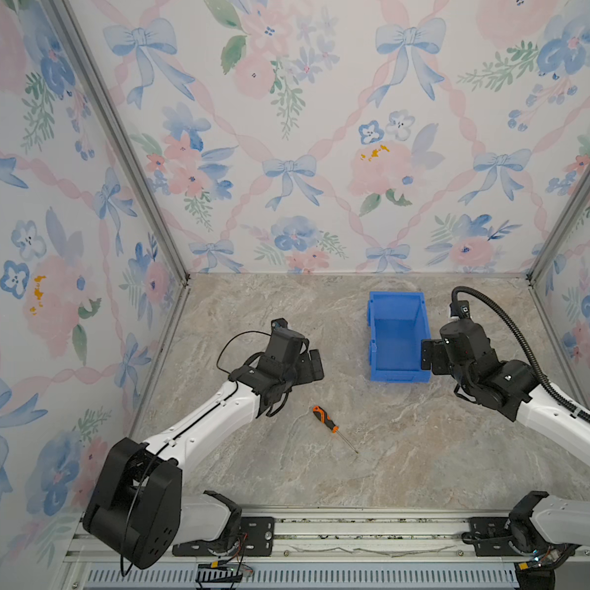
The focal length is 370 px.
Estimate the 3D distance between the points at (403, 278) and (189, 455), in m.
0.905
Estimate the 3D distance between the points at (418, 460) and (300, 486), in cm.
27.8
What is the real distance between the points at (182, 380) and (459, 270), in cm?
93.0
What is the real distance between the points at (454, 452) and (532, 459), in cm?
17.8
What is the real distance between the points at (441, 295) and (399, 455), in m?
0.534
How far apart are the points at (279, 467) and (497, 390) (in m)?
0.532
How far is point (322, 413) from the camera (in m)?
0.902
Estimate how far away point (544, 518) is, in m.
0.618
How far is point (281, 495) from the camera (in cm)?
80.9
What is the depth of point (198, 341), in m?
1.067
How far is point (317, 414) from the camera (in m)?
0.908
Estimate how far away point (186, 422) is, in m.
0.500
